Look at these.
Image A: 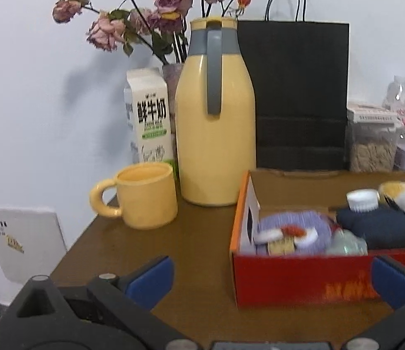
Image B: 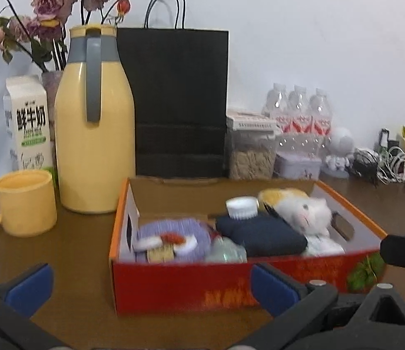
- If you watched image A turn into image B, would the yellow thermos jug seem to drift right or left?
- left
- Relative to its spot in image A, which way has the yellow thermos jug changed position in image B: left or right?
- left
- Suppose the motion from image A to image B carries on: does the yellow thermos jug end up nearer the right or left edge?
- left
